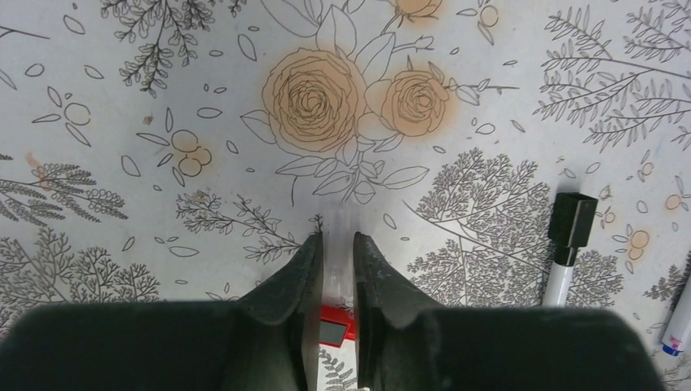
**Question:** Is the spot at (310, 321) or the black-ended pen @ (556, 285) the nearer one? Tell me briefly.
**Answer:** That's the spot at (310, 321).

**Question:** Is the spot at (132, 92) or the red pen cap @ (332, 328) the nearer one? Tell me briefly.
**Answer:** That's the spot at (132, 92).

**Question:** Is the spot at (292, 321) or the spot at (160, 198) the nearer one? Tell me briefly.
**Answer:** That's the spot at (292, 321).

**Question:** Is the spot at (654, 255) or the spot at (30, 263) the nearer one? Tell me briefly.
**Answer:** That's the spot at (30, 263).

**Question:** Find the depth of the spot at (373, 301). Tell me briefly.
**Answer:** It's 76 millimetres away.

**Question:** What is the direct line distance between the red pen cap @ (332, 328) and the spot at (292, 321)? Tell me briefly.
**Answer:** Around 96 millimetres, point to point.

